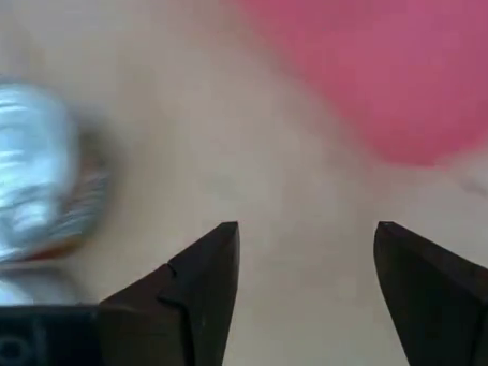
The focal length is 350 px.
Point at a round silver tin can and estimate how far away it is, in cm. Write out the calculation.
Location: (18, 173)
Edges: (17, 82), (17, 260)
Size in pixels = 260 - 82 = 178 px
True size ≈ 8.2 cm
Depth = focal length · true size / size in pixels = 350 · 8.2 / 178 = 16.1 cm
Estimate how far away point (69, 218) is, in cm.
15.0
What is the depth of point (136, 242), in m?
0.172
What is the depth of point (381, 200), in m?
0.149
